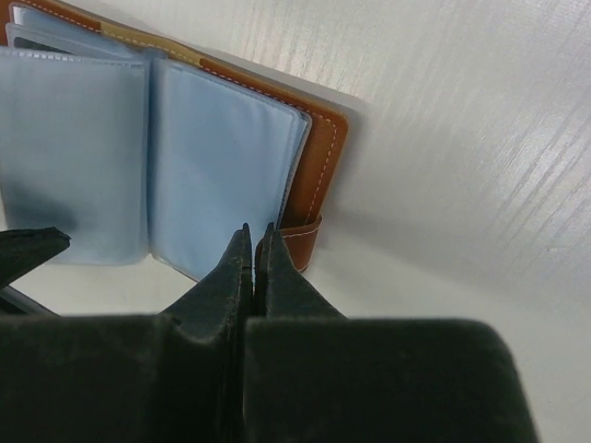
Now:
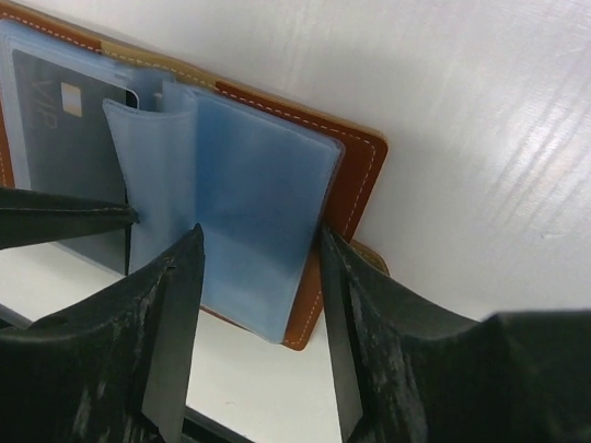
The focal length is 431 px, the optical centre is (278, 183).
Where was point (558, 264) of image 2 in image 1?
[562, 275]
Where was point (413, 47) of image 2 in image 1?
[438, 74]
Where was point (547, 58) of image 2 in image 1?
[558, 90]
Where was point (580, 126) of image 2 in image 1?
[586, 151]
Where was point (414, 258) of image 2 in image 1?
[428, 264]
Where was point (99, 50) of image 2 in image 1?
moved
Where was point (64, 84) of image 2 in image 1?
moved
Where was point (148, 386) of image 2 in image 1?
on the gripper
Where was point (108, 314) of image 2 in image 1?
on the gripper
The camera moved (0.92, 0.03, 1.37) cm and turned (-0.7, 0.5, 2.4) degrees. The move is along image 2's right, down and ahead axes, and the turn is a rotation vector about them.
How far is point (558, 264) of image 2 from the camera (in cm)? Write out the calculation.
Same point in image 1: (562, 275)
Lens distortion: small
With the camera's turn undone = (562, 275) rotated by (0.7, -0.5, -2.4) degrees = (559, 257)
Shift in y = 257 - 264 = -7 px, too small to triangulate
Depth ≈ 13.0 cm
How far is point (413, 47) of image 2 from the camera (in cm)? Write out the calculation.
Same point in image 1: (438, 74)
Lens distortion: small
With the camera's turn undone = (438, 74) rotated by (0.7, -0.5, -2.4) degrees = (429, 62)
Shift in x = 429 - 413 = 16 px
Pixels from centre = 429 - 278 = 151 px
Depth = (focal length · move right - pixels from centre · move ahead) / shift = (431 · 0.92 - 151 · 1.37) / 16 = (396.52 - 206.87) / 16 = 189.65 / 16 = 11.9 cm
